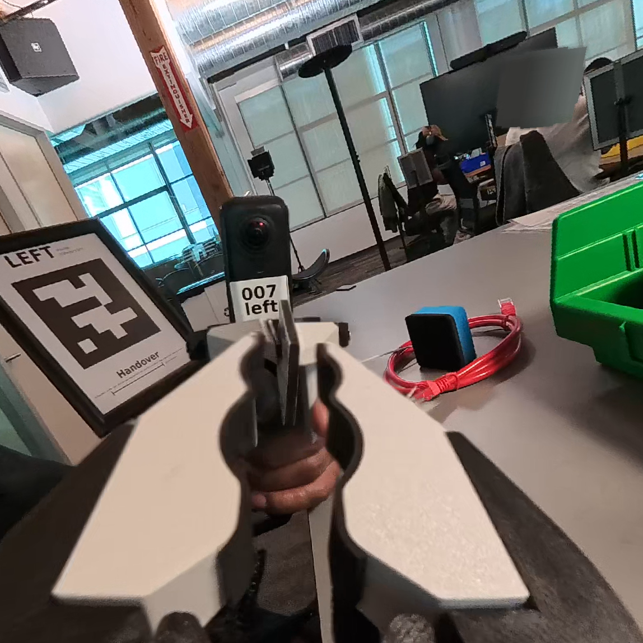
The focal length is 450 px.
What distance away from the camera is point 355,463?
0.09m

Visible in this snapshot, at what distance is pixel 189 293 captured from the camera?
4201mm

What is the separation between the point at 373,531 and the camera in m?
0.07

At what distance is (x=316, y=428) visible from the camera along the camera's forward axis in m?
0.22

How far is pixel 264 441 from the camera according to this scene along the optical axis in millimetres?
244

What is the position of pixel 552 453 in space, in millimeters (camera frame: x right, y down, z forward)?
(124, 75, 245)

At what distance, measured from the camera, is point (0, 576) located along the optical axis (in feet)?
0.19

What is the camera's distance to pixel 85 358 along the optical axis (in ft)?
1.97

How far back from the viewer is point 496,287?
563mm

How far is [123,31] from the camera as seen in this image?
406.3 cm
